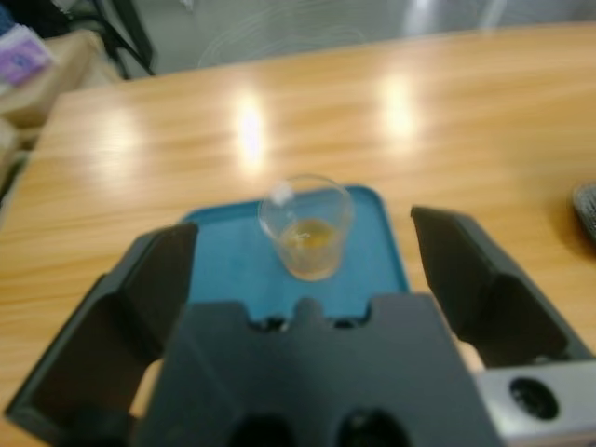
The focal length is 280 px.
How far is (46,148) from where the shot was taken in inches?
16.17

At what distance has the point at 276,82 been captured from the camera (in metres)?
0.421

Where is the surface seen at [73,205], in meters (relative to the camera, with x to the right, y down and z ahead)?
(-0.300, -0.047, 0.357)

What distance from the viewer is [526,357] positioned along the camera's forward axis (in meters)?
0.067

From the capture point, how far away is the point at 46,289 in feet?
1.017

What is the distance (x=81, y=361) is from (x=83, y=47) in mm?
1102

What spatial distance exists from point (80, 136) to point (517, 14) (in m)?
2.203

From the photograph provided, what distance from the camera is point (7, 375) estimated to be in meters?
0.273

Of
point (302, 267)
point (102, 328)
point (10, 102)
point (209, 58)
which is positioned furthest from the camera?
point (209, 58)

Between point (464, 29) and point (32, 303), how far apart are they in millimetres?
2280

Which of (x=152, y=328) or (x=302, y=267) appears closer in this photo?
(x=152, y=328)

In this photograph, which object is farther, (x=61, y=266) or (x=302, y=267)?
(x=61, y=266)

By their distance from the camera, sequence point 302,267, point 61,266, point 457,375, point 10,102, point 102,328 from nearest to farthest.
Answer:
1. point 457,375
2. point 102,328
3. point 302,267
4. point 61,266
5. point 10,102

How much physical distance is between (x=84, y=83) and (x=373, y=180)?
95.1cm

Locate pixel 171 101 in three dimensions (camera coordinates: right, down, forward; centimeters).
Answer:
(-20.4, -21.6, 42.5)

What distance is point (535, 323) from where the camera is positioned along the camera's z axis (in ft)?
0.212

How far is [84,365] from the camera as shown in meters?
0.063

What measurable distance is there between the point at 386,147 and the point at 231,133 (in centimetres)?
21.0

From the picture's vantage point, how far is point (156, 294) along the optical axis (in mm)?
86

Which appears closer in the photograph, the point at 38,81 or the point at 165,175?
the point at 165,175

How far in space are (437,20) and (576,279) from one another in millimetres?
2093

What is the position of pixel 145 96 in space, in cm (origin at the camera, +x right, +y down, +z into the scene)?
(-25.1, -23.1, 43.7)

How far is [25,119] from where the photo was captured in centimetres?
64.1
